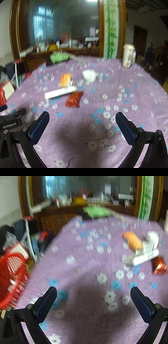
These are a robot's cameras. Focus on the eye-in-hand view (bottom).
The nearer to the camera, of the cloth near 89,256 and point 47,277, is point 47,277.
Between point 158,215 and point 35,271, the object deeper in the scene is point 158,215.
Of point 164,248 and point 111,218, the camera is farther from point 111,218.
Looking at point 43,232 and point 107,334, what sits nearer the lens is point 107,334.
